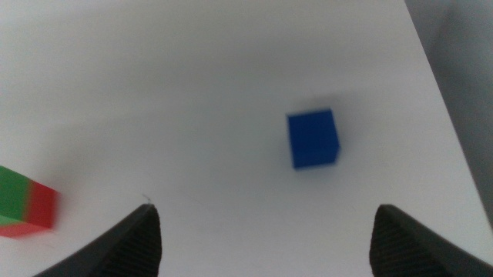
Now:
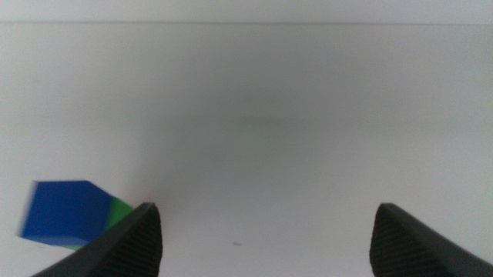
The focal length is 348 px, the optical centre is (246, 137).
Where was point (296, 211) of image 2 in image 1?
[207, 143]
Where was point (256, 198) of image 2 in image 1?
[166, 139]
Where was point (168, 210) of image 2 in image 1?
[77, 167]
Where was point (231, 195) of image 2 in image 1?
[141, 140]
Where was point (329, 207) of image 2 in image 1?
[239, 134]
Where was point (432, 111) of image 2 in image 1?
[333, 26]
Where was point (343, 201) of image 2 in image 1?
[252, 125]
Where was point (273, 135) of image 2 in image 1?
[178, 76]
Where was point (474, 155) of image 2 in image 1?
[376, 59]
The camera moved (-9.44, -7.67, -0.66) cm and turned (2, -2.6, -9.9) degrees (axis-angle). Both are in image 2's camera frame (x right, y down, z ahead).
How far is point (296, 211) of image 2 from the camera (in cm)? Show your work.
Match in image 1: (207, 143)
Lens distortion: small
Corrected for the turn = (207, 143) rotated by (-2, 2.6, 9.9) degrees = (221, 150)
Disparity in x = 221 - 296 = -75 px
Pixels from centre = 221 - 246 = -25 px
Depth = (focal length * move right - pixels from centre * move ahead) / disparity = (348 * (-9.44) - (-25) * (-0.66)) / (-75) = (-3285.12 - 16.5) / (-75) = -3301.62 / (-75) = 44.0 cm
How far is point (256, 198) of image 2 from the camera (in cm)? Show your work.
Match in image 1: (166, 139)
Lens distortion: small
Corrected for the turn = (166, 139) rotated by (-2, 2.6, 9.9) degrees = (182, 139)
Disparity in x = 182 - 256 = -74 px
Pixels from centre = 182 - 246 = -64 px
Depth = (focal length * move right - pixels from centre * move ahead) / disparity = (348 * (-9.44) - (-64) * (-0.66)) / (-74) = (-3285.12 - 42.24) / (-74) = -3327.36 / (-74) = 45.0 cm
